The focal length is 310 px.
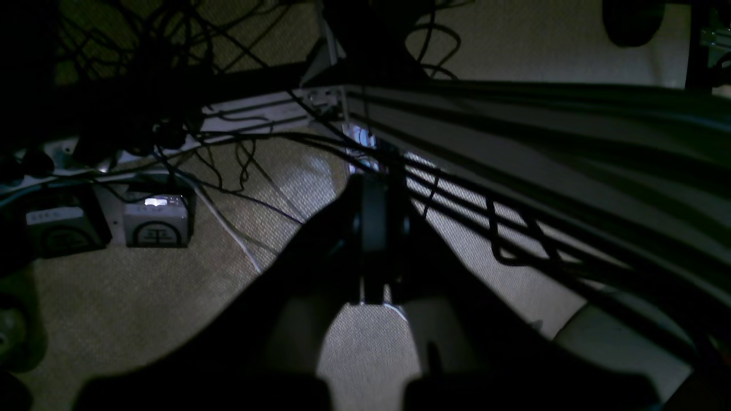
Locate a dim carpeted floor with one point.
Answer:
(172, 307)

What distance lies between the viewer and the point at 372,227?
0.317 ft
